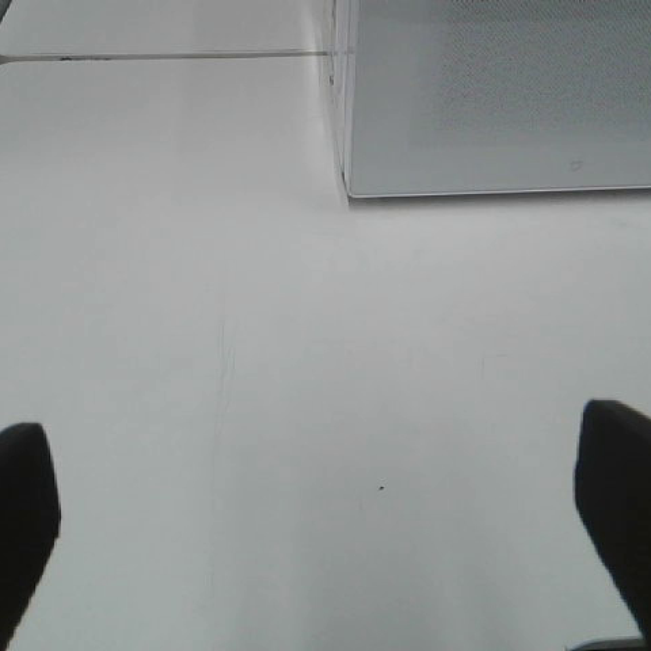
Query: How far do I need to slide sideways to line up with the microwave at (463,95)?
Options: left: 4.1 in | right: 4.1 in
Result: right: 4.1 in
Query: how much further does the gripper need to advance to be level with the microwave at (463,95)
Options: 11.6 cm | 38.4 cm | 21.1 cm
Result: 38.4 cm
